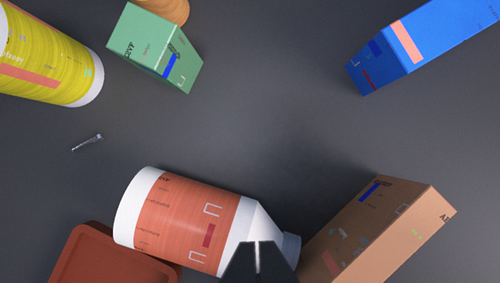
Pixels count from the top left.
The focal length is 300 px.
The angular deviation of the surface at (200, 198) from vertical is 41 degrees.
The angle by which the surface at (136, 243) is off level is 39 degrees.
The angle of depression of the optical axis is 87 degrees.
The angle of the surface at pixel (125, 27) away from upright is 90 degrees.
